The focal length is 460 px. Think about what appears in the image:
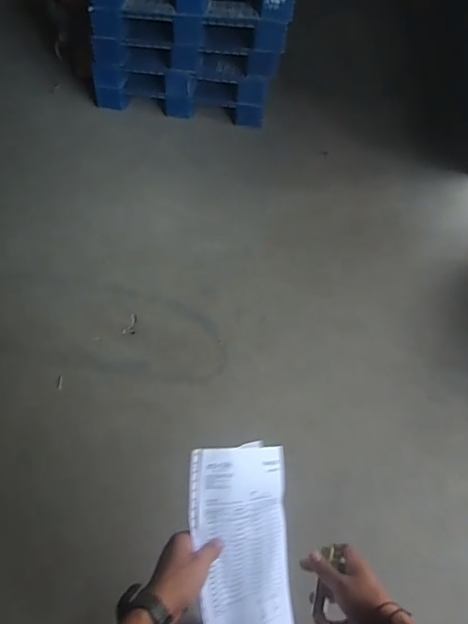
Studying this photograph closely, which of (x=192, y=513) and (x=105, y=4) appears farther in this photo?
(x=105, y=4)

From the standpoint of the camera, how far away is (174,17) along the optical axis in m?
2.38

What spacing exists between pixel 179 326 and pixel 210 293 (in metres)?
0.22

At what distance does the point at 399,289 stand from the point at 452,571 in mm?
1101

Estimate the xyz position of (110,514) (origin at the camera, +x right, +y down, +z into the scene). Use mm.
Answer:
(-413, 678, 1496)

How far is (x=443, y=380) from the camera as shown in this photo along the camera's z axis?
6.413 feet

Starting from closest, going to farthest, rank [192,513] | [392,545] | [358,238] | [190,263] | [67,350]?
1. [192,513]
2. [392,545]
3. [67,350]
4. [190,263]
5. [358,238]

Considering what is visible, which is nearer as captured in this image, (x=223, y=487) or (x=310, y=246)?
(x=223, y=487)

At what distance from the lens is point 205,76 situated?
8.736 ft

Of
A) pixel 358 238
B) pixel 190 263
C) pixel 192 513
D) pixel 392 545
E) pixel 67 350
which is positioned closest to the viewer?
pixel 192 513

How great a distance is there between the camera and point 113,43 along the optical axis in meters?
2.51

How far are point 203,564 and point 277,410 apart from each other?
49.39 inches

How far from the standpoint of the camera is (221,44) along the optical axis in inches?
98.89

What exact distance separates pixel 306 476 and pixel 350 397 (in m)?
0.37

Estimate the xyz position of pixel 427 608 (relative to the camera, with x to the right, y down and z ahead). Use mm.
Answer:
(655, 1007, 1573)

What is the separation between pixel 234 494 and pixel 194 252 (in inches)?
67.11

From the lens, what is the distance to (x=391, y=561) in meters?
1.66

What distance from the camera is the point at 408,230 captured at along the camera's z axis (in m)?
2.52

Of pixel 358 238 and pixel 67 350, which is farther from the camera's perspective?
pixel 358 238

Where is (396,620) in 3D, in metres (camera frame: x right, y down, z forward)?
(0.190, 0.360, 0.540)

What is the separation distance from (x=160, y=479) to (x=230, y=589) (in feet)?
3.12

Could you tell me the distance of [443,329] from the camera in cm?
205.4

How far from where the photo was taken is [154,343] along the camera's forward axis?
190.1 cm
